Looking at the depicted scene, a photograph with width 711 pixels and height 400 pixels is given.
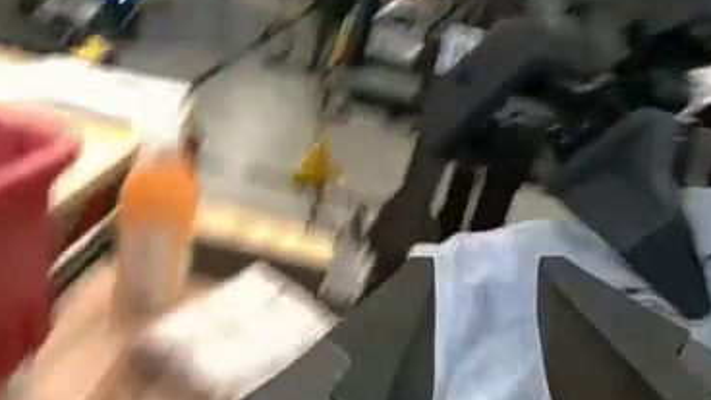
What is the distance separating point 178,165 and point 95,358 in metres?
0.215

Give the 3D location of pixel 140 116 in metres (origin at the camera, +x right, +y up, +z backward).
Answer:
(-0.370, 0.146, -1.131)

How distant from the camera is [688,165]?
24.6cm

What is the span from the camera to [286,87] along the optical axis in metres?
4.348

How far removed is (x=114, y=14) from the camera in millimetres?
4267

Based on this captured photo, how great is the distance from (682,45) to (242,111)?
3.693m

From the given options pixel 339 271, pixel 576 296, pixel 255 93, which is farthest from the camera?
pixel 255 93

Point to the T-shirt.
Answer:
(483,341)

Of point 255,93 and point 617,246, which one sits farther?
point 255,93

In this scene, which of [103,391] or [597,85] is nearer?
[597,85]

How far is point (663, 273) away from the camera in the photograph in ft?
0.737

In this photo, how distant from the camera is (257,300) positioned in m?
0.770

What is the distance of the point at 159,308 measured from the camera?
73.5 centimetres

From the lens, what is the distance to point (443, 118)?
0.223 meters

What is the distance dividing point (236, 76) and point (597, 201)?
4257 millimetres

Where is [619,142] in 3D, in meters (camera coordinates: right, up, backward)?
(0.101, 0.022, -0.230)

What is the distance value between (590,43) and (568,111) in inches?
1.06

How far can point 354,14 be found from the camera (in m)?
1.199
